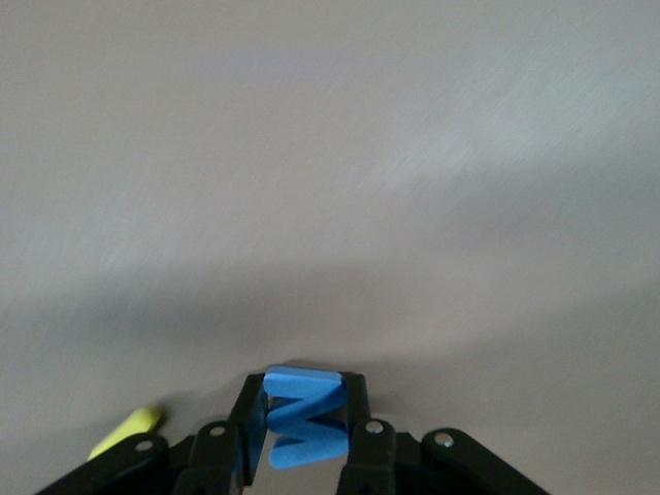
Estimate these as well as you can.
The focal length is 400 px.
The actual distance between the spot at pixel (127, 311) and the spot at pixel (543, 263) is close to 17 centimeters.
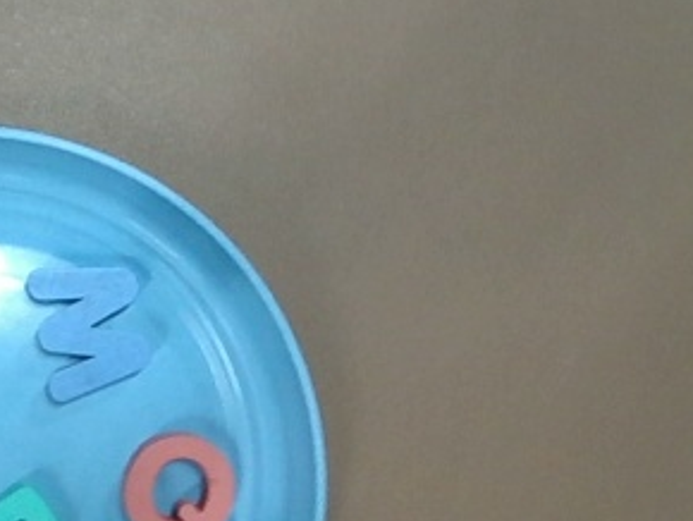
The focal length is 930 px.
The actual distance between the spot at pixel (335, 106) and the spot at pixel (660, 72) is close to 12 centimeters.
